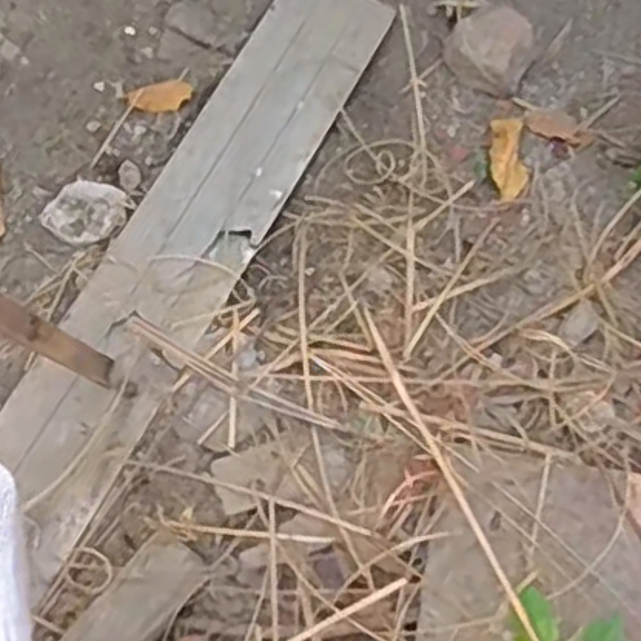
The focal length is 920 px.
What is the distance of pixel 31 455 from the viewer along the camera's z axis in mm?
735

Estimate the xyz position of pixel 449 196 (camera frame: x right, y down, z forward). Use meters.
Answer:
(0.114, -0.112, 0.833)

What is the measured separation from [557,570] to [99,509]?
355 millimetres

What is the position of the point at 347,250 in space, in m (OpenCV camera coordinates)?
(0.023, -0.062, 0.810)

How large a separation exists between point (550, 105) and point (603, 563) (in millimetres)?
410

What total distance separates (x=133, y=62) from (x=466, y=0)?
327mm

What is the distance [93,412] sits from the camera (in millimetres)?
759

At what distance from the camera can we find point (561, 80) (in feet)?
2.907

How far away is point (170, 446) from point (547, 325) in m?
0.334

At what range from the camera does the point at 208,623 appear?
0.728m

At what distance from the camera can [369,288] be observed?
0.797 metres

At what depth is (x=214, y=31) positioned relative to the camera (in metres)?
0.852

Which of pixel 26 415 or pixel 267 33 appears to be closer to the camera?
pixel 26 415

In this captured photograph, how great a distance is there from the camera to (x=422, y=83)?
867 millimetres

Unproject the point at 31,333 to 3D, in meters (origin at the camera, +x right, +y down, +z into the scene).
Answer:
(-0.191, 0.009, 0.597)

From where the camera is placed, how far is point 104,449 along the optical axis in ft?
2.464

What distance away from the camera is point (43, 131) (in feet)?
2.626

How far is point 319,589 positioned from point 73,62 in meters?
0.505

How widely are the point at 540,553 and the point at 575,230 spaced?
11.21 inches

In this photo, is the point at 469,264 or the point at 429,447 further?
the point at 469,264

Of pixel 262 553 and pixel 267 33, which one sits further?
pixel 267 33
